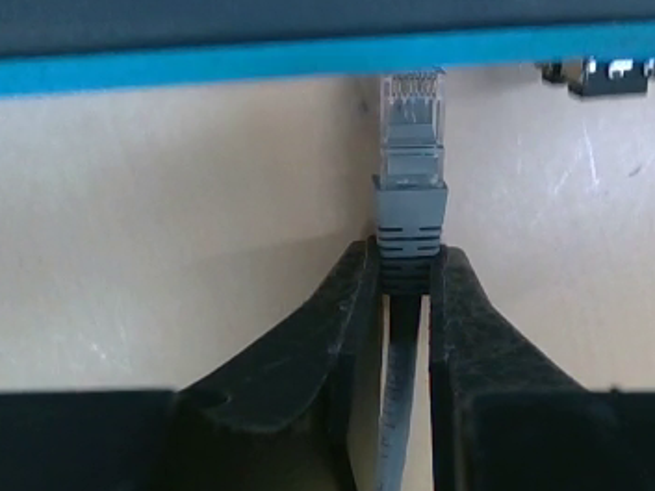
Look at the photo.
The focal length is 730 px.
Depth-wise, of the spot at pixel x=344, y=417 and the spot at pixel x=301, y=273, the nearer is the spot at pixel x=344, y=417.
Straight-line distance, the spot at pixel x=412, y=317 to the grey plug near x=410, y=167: 2.9 cm.
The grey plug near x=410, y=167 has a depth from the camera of 13.7 cm.
